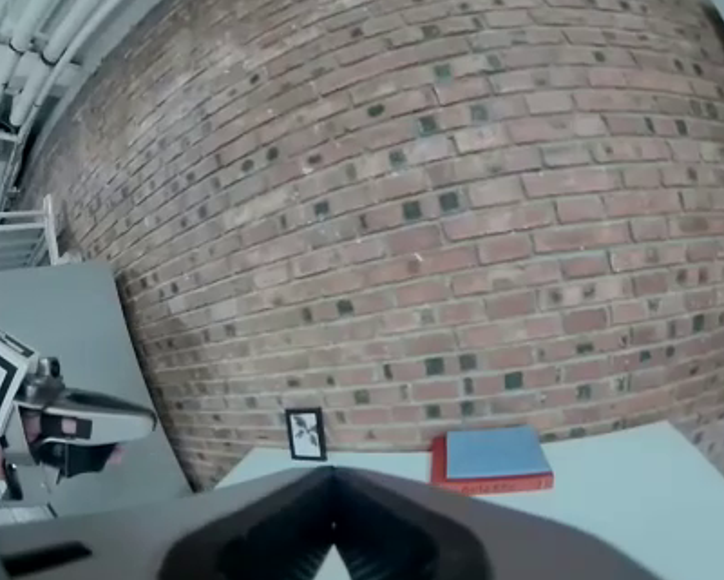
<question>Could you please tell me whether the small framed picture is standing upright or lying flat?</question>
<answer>The small framed picture is standing upright.</answer>
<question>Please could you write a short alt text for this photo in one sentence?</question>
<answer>A wide-angle view of a pale table holding a small framed picture and a blue and red book stack, in front of a brick wall.</answer>
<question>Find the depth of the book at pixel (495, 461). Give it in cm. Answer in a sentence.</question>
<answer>The book at pixel (495, 461) lies at roughly 46.8 centimetres from the camera.</answer>
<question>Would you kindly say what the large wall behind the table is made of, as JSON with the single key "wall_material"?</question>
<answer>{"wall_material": "brick"}</answer>
